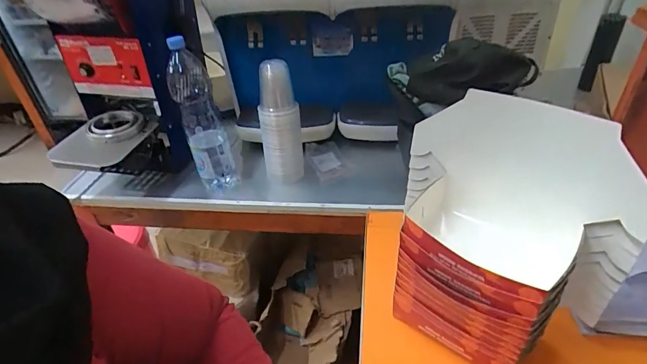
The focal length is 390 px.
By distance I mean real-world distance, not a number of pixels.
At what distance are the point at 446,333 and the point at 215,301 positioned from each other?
326mm

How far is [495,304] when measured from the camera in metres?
0.439

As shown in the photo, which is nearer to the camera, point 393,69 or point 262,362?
point 262,362

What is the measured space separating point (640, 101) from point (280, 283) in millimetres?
1062

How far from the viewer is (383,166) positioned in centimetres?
97.1

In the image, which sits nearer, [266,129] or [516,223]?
[516,223]

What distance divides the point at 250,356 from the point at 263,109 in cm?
58.1

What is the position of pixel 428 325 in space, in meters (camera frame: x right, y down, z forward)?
(0.149, 0.204, 0.552)

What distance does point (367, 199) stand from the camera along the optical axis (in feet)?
2.768

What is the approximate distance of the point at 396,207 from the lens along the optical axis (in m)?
0.807

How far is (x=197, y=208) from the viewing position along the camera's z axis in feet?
2.847

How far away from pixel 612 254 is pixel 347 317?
860 millimetres

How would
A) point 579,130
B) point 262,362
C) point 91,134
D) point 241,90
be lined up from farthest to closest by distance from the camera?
point 241,90 > point 91,134 > point 579,130 > point 262,362

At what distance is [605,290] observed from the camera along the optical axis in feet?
1.544

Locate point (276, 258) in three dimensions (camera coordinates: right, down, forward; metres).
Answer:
(-0.194, 0.317, 1.603)

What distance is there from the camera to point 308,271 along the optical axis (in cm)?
131.8

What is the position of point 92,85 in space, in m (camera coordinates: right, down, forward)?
(-0.531, -0.223, 0.890)

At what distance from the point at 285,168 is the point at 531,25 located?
762 mm

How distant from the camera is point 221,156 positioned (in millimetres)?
902

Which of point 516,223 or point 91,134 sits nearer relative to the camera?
point 516,223

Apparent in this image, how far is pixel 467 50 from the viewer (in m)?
0.678

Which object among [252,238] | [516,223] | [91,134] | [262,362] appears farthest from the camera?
[252,238]
